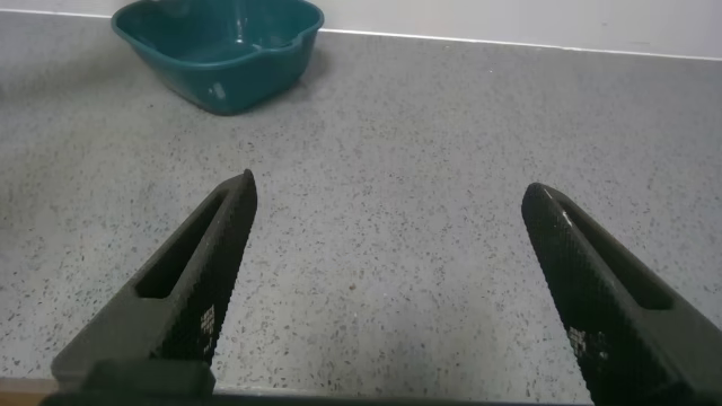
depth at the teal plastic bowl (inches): 20.6
